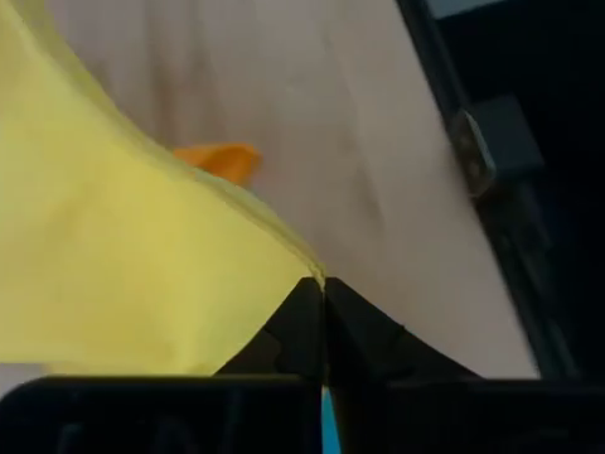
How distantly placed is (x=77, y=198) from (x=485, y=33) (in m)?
0.294

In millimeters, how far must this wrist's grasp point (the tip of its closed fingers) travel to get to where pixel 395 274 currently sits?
170

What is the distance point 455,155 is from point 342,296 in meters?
0.219

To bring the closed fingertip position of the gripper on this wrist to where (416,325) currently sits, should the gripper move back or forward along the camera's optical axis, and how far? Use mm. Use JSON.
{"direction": "forward", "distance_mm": 151}

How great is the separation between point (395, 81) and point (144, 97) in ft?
0.668

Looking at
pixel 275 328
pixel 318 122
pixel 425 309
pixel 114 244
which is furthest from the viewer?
pixel 318 122

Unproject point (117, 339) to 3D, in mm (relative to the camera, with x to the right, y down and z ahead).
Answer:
(-102, 62, 220)

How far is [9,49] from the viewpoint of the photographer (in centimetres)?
24.2

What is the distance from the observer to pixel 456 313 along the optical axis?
0.847 ft

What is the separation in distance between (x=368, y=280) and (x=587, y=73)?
0.655 feet

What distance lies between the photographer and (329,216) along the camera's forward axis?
28.7cm

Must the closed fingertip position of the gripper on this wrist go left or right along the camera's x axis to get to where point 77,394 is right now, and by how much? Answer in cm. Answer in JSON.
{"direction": "left", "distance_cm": 2.6}

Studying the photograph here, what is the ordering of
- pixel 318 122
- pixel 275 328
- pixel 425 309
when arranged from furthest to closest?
1. pixel 318 122
2. pixel 425 309
3. pixel 275 328

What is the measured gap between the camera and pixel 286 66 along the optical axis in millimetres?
319

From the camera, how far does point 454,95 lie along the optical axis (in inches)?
11.35

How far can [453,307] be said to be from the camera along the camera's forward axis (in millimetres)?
259

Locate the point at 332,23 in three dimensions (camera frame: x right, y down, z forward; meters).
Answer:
(0.023, -0.159, 0.321)

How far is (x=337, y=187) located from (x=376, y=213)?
33 mm

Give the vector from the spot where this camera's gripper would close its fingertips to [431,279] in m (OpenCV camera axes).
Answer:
(0.077, 0.014, 0.156)

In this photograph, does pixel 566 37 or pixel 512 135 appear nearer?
pixel 512 135

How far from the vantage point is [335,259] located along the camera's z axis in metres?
0.279

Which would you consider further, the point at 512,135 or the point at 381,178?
the point at 381,178

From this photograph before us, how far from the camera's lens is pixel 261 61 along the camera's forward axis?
0.325 m

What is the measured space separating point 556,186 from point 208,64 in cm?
27.1

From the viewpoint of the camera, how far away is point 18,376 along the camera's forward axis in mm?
303

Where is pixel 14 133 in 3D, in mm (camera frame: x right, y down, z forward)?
(-171, -56, 235)
